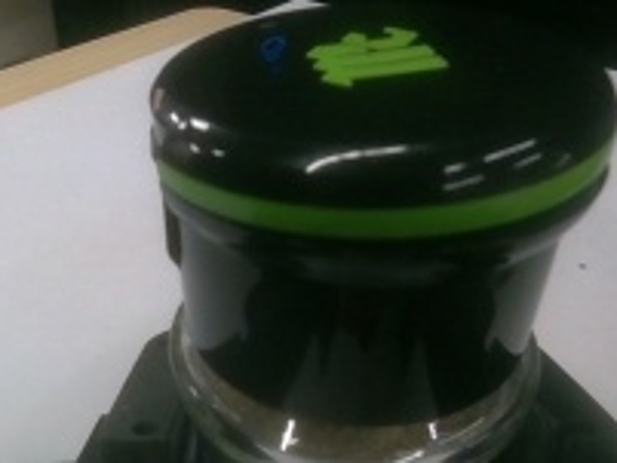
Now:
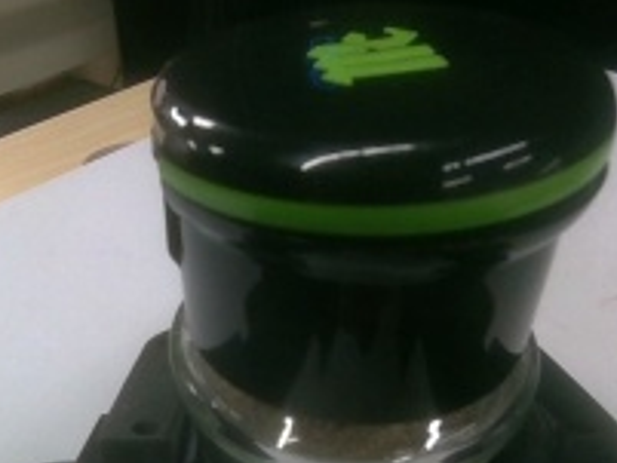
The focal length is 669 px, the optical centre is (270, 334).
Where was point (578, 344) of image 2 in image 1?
hidden
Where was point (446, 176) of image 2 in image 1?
on the gripper
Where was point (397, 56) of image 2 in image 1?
on the gripper
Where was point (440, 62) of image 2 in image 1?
on the gripper
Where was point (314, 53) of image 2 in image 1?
on the gripper
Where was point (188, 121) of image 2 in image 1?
on the gripper
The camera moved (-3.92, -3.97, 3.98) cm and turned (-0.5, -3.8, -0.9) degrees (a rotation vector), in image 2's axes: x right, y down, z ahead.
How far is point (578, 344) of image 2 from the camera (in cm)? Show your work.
Same point in image 1: hidden, so can't triangulate
Estimated depth ~ 22.6 cm
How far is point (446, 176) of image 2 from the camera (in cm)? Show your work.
Same point in image 1: it moves with the camera, so can't triangulate
Estimated depth ~ 4.2 cm
